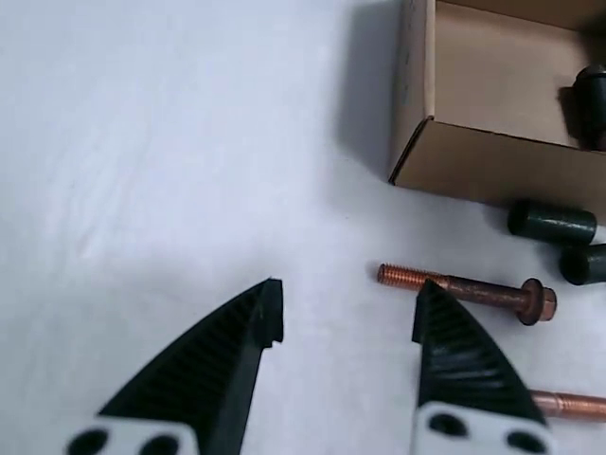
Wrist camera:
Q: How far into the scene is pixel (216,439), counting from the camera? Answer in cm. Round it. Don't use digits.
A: eight centimetres
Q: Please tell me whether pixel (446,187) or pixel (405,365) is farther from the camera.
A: pixel (446,187)
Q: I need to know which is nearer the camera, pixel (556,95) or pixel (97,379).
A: pixel (97,379)
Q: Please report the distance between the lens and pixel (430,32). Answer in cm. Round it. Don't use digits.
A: twenty centimetres
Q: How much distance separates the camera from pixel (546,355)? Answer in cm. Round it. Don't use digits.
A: nineteen centimetres
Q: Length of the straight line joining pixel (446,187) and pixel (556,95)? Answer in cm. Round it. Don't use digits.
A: eleven centimetres
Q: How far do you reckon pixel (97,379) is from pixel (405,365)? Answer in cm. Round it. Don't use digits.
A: twelve centimetres
